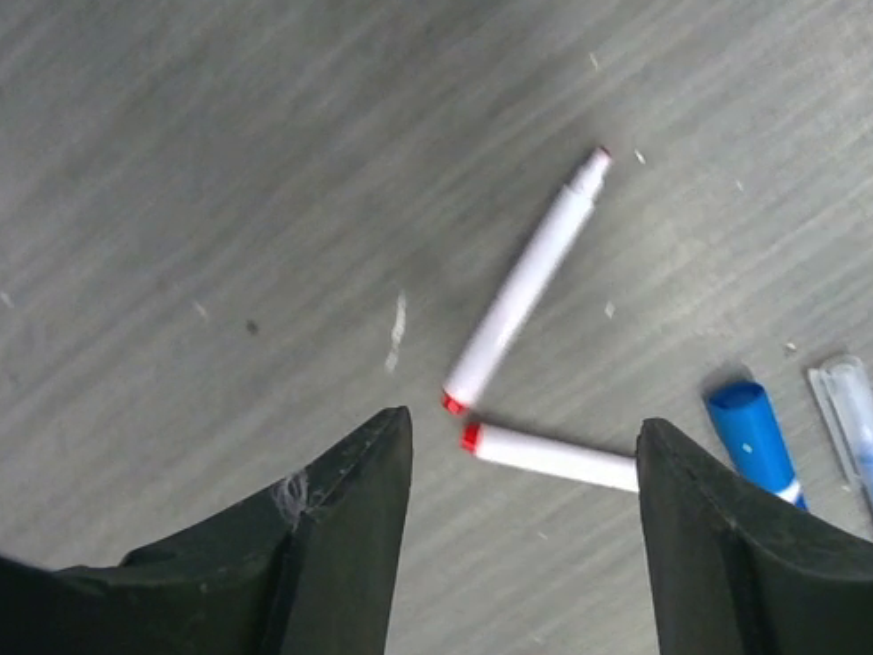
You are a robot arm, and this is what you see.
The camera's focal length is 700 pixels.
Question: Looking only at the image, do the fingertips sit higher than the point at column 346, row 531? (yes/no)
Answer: Yes.

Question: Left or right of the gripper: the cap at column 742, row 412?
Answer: Right for the cap at column 742, row 412.

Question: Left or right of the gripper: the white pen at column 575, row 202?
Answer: Right for the white pen at column 575, row 202.

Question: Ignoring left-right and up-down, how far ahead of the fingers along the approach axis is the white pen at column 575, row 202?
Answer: Approx. 0.06 m.

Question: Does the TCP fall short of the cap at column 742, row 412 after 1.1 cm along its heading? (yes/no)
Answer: Yes.

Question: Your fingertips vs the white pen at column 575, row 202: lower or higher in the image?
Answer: The fingertips are lower in the image.

